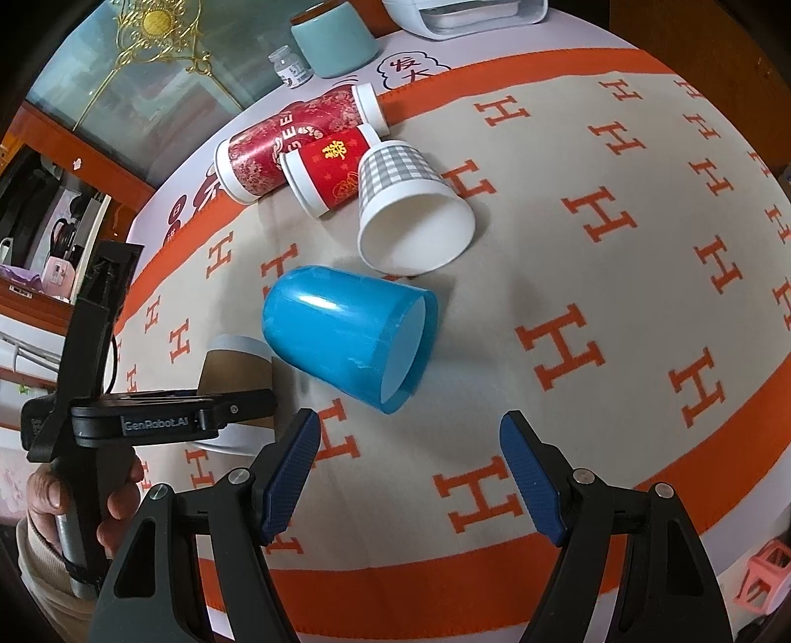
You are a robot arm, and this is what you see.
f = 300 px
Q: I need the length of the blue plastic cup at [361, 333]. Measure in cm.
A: 11.6 centimeters
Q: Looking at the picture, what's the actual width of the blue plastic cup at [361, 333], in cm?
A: 6.5 centimeters
